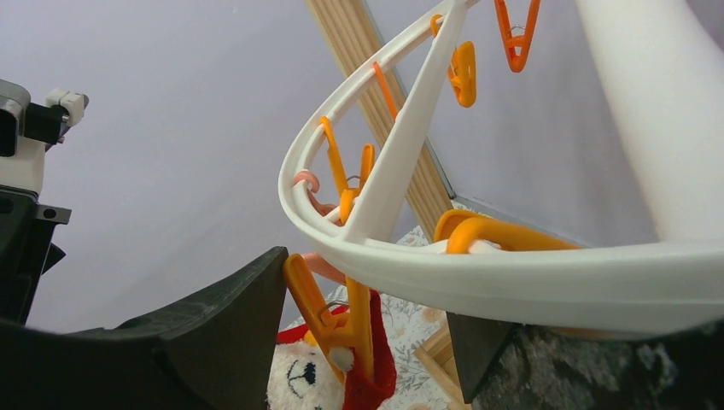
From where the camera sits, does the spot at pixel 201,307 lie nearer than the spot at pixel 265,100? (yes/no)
yes

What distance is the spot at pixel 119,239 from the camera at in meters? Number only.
0.690

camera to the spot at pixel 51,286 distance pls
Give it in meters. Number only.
0.667

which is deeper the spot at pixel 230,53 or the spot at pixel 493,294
spot at pixel 230,53

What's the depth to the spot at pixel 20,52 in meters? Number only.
0.565

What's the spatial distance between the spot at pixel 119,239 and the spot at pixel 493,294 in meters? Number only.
0.791

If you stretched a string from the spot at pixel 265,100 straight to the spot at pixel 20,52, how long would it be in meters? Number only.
0.372

